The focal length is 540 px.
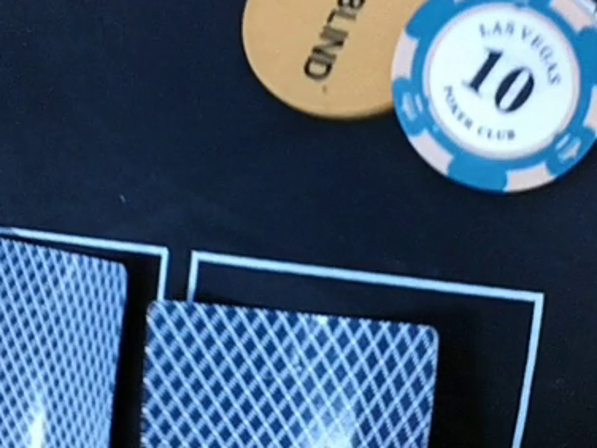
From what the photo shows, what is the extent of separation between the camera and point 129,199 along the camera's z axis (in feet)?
0.399

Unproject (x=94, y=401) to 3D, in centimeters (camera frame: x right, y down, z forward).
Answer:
(-4.8, 3.9, 11.3)

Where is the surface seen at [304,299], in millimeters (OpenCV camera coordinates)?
(1, 14, 103)

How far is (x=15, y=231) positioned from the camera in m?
0.136

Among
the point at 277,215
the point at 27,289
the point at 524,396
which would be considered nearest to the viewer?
the point at 524,396

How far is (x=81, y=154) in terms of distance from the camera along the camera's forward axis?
129 millimetres

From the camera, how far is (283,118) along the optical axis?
0.360 ft

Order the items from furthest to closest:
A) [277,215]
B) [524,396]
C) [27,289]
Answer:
[27,289] → [277,215] → [524,396]

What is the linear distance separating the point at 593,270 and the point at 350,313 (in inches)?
1.78

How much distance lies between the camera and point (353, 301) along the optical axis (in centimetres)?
10.0

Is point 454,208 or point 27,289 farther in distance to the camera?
point 27,289

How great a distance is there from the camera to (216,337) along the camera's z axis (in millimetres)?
101

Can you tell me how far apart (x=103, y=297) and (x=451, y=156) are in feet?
0.266

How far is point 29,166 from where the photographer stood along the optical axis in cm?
13.6

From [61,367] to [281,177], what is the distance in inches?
2.87

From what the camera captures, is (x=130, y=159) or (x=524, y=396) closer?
(x=524, y=396)

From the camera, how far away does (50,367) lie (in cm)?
12.3

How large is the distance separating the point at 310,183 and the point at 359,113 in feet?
0.055

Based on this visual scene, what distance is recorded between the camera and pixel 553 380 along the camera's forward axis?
0.083m

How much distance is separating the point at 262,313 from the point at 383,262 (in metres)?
0.024

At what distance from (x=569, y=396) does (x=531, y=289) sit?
2.0 cm

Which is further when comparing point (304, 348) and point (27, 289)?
point (27, 289)

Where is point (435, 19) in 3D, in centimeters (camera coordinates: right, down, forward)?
(2.4, -3.7, 8.9)
